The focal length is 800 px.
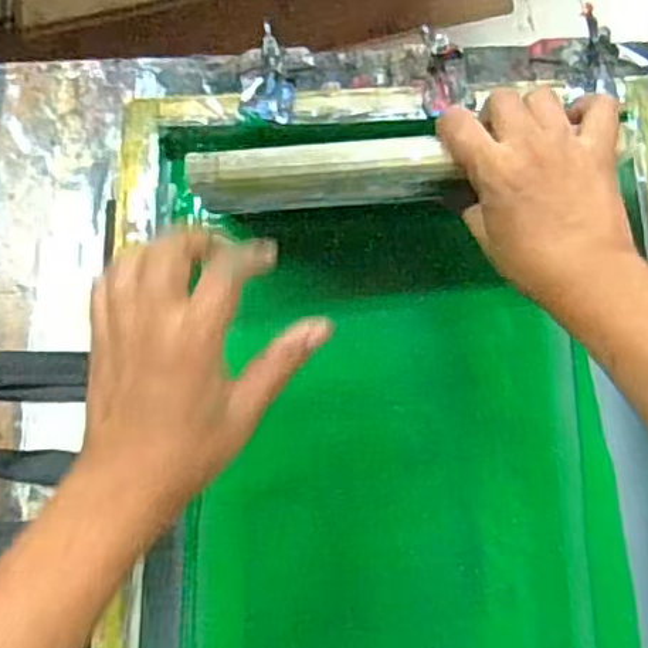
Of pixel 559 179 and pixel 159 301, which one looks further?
pixel 559 179

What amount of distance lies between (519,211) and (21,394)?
0.386 m

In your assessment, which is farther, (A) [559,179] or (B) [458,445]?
(B) [458,445]

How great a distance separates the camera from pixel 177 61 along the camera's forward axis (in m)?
0.640

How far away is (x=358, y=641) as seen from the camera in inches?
22.10

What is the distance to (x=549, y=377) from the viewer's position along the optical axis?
22.35 inches

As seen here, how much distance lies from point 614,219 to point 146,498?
0.298 meters

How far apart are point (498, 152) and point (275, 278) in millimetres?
195

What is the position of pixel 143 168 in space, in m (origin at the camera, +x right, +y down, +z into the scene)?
(-0.134, -0.117, 0.577)

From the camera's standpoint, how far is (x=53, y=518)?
376mm

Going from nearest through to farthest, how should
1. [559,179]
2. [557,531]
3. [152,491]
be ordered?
[152,491] → [559,179] → [557,531]

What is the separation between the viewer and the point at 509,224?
1.483 ft

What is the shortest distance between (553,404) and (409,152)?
21.2cm

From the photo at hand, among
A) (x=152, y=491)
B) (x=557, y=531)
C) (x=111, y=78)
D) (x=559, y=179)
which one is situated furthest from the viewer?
(x=111, y=78)

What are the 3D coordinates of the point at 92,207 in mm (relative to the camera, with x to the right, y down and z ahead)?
(-182, -93, 615)

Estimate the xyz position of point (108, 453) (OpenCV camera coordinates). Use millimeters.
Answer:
(-105, 61, 394)

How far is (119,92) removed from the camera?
635 millimetres

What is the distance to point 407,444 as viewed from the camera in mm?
579

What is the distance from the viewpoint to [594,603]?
54.7cm

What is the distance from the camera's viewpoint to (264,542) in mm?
568

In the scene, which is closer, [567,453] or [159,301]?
[159,301]

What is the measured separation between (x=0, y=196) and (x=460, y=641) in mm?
472

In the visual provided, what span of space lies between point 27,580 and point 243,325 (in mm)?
249
